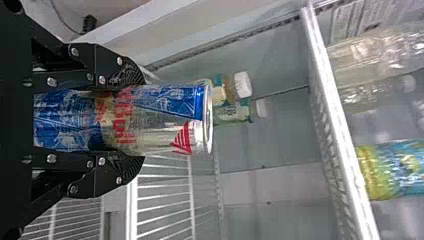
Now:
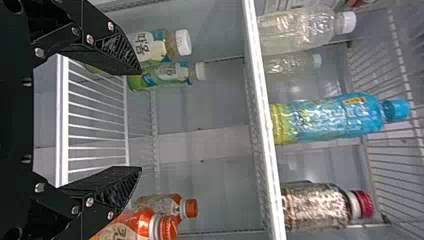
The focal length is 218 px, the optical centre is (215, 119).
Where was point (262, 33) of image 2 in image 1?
[333, 65]
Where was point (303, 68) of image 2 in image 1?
[389, 94]
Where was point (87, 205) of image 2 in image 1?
on the gripper
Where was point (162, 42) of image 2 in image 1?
[221, 87]
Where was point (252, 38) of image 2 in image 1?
[324, 75]
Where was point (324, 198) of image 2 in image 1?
out of view
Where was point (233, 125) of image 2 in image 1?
[302, 162]
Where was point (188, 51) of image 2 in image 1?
[248, 93]
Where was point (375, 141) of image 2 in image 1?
out of view
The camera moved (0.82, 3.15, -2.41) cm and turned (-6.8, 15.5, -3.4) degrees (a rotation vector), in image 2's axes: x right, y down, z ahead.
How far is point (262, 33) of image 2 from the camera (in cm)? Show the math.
In image 1: (333, 65)
Lens distortion: small
Corrected for the turn = (333, 65) rotated by (6.8, -15.5, 3.4) degrees = (271, 49)
Disparity in y = 49 - 33 = 16 px
Pixels from centre = 49 - 119 = -70 px
Depth = (focal length * move down - pixels from centre * move ahead) / disparity = (218 * 3.15 - (-70) * (-2.41)) / 16 = (686.7 - 168.7) / 16 = 518 / 16 = 32.4 cm
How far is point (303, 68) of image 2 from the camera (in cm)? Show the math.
In image 1: (389, 94)
Lens distortion: small
Corrected for the turn = (389, 94) rotated by (6.8, -15.5, 3.4) degrees = (312, 81)
Disparity in y = 81 - 68 = 13 px
Pixels from centre = 81 - 119 = -38 px
Depth = (focal length * move down - pixels from centre * move ahead) / disparity = (218 * 3.15 - (-38) * (-2.41)) / 13 = (686.7 - 91.58) / 13 = 595.12 / 13 = 45.8 cm
